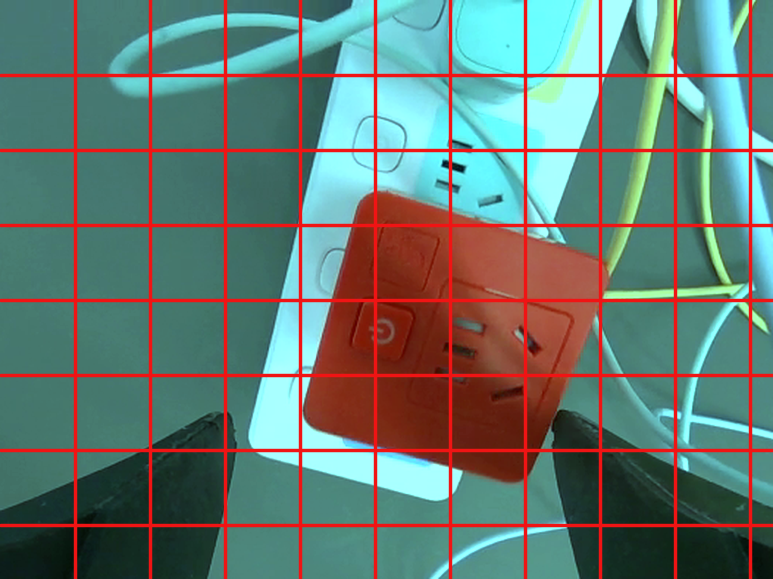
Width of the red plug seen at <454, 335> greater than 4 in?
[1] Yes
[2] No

[2]

